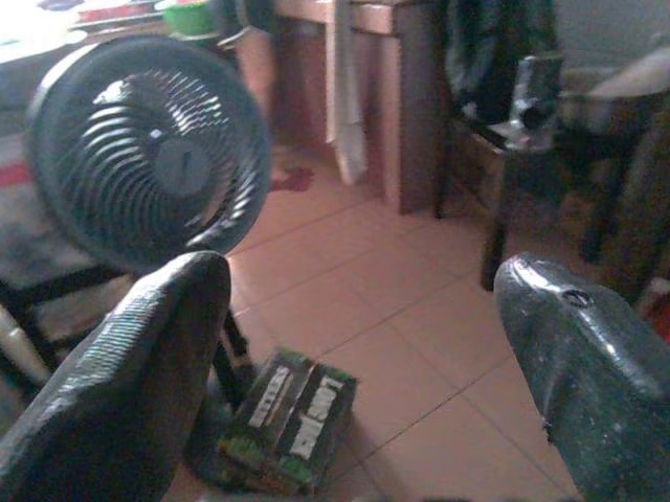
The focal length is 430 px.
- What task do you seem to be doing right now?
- I seem to be reaching with my open gripper toward a printed box on the floor, perhaps to pick it up.
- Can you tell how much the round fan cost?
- No, I can't tell the fan's price from this photo.
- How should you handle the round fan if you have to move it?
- Switch it off and keep clear of the blades.
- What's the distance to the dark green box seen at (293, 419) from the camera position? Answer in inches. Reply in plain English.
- Maybe 29.8in.
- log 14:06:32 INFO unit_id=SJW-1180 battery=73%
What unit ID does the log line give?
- The log line gives the unit ID as SJW-1180.
